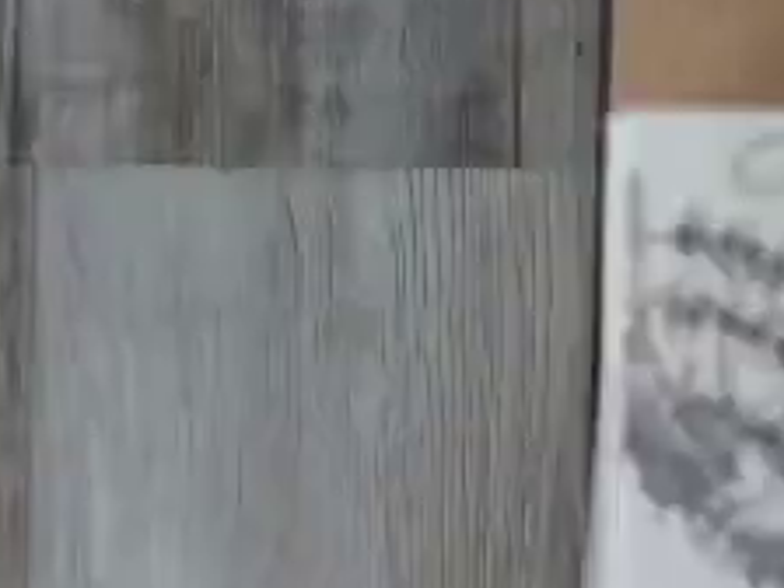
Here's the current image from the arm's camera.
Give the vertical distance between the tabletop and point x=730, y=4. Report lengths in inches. 0.0
